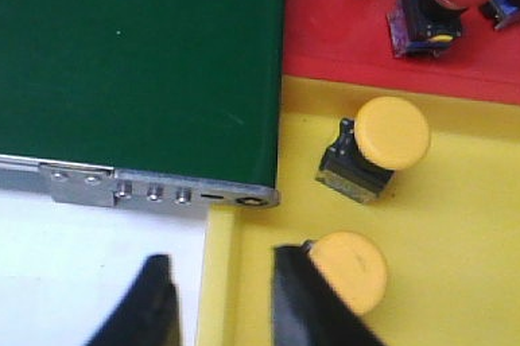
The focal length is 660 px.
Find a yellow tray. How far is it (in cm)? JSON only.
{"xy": [515, 237], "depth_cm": 39.2}
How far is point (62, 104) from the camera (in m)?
0.31
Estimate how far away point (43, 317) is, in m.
0.35
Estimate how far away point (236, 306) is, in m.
0.36
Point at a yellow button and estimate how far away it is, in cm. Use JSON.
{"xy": [392, 129], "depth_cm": 32.3}
